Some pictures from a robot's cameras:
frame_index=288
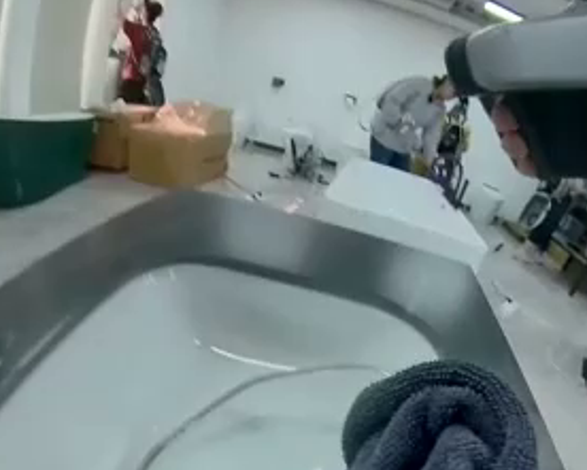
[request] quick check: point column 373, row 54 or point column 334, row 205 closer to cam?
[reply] point column 334, row 205
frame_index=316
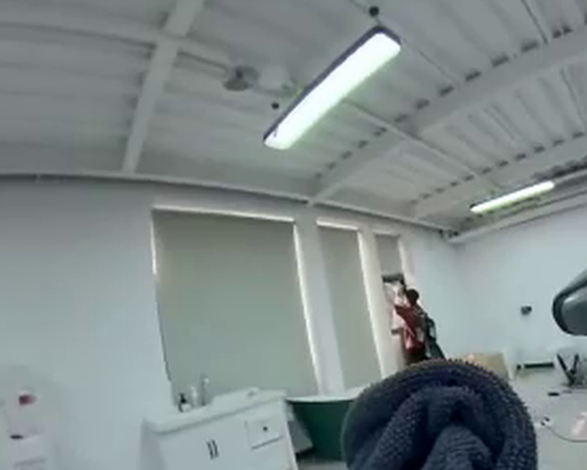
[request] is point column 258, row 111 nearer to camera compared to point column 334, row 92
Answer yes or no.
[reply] no
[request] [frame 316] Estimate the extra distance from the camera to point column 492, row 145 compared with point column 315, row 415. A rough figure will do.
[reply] about 0.5 m
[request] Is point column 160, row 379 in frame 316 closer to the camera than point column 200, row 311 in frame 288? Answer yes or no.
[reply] no
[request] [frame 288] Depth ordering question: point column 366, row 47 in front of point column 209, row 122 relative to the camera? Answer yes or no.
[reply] no
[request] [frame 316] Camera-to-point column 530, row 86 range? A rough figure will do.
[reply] about 2.1 m
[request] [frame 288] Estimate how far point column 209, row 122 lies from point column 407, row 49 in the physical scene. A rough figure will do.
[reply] about 2.9 m
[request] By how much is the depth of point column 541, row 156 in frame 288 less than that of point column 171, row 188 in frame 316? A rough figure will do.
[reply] 3.0 m
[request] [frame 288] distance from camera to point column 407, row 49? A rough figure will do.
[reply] about 4.1 m
